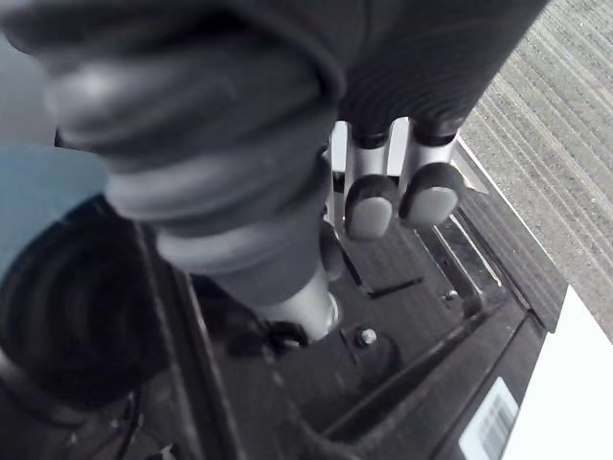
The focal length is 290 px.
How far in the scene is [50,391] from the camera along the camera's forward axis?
0.11 metres

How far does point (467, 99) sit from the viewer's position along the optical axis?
7.4 centimetres

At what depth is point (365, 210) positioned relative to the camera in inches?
4.16

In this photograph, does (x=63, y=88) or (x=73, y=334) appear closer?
(x=63, y=88)

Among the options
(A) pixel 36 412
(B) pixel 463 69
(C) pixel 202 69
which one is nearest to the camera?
(C) pixel 202 69

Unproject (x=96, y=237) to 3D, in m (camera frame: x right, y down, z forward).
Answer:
(-0.087, -0.002, 0.124)

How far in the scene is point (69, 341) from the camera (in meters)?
0.12

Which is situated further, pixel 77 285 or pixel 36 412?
pixel 77 285

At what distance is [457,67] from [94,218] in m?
0.14

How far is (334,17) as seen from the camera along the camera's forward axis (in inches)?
1.71

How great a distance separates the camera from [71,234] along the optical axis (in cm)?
12.0

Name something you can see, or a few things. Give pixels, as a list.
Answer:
- black panel [459,279]

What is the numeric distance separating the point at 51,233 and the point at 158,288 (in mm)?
46

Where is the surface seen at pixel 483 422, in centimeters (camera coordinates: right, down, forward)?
(10.7, 10.5, 16.8)

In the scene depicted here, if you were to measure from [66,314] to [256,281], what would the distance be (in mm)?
112

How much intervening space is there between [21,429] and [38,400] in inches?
0.40

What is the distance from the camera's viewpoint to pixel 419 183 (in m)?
0.10

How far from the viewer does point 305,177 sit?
6.0cm
